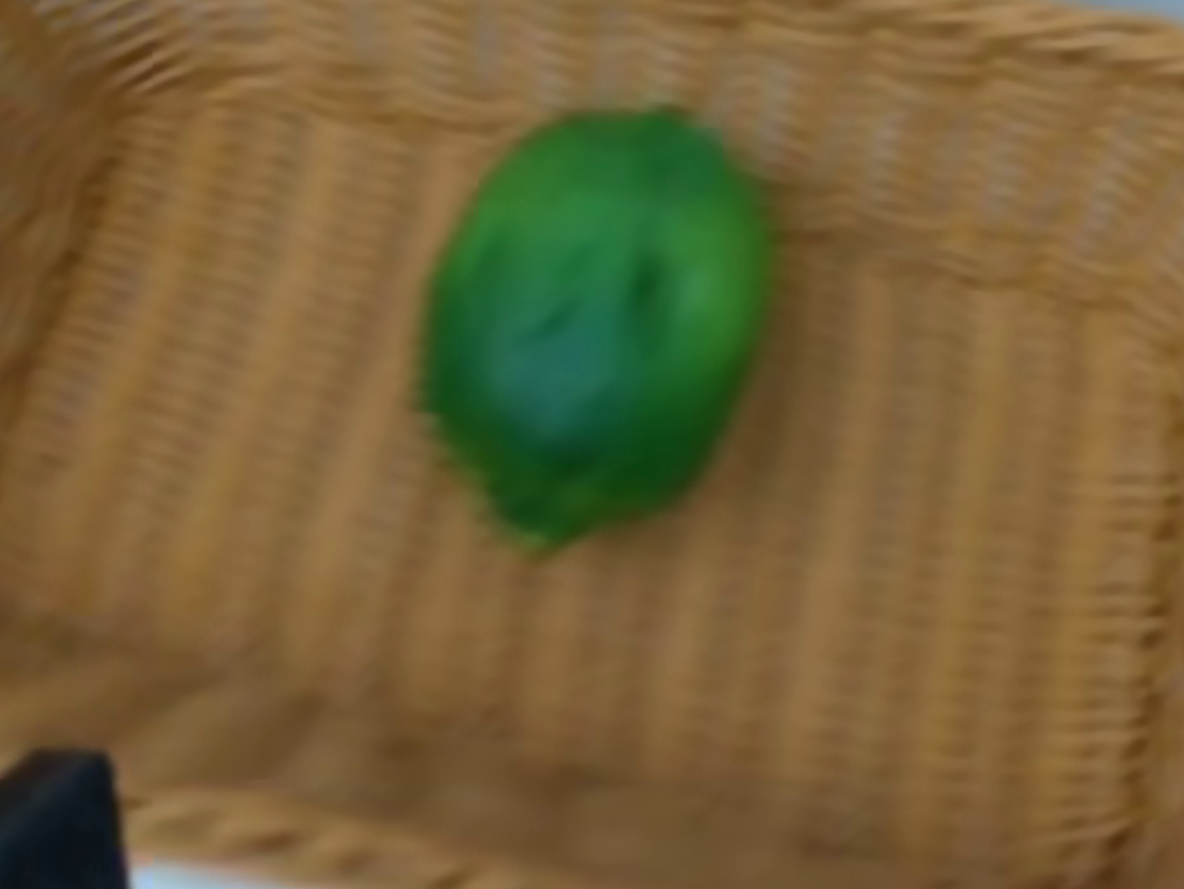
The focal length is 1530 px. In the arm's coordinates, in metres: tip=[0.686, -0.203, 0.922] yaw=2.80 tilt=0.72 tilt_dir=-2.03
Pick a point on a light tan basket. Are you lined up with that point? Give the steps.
Light tan basket: at (1027, 57)
Spot straight below the gripper: (583, 882)
Gap right in the image ≈ 0.085 m
Gap up in the image ≈ 0.153 m
Image right, in the arm's axes = (cos(yaw), sin(yaw)) = (cos(2.80), sin(2.80)) = (-0.942, 0.335)
Image up, in the arm's axes = (-sin(yaw), cos(yaw)) = (-0.335, -0.942)
Move = gap right * image right + gap up * image up = 0.085 * (-0.942, 0.335) + 0.153 * (-0.335, -0.942) = (-0.131, -0.116) m
New position = tip + move = (0.686, -0.203) + (-0.131, -0.116) = (0.555, -0.319) m
Length of the move = sqrt((-0.131)^2 + (-0.116)^2) = 0.175 m
Lined up (within 0.02 m)? 0.175 >= 0.02, so no
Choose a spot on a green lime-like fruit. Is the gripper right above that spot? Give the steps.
Green lime-like fruit: at (589, 322)
Spot straight below the gripper: (583, 882)
Gap right in the image ≈ -0.001 m
Gap up in the image ≈ 0.091 m
Image right, in the arm's axes = (cos(yaw), sin(yaw)) = (cos(2.80), sin(2.80)) = (-0.942, 0.335)
Image up, in the arm's axes = (-sin(yaw), cos(yaw)) = (-0.335, -0.942)
Move = gap right * image right + gap up * image up = -0.001 * (-0.942, 0.335) + 0.091 * (-0.335, -0.942) = (-0.030, -0.086) m
New position = tip + move = (0.686, -0.203) + (-0.030, -0.086) = (0.656, -0.289) m
Length of the move = sqrt((-0.030)^2 + (-0.086)^2) = 0.091 m
Lined up (within 0.02 m)? 0.091 >= 0.02, so no
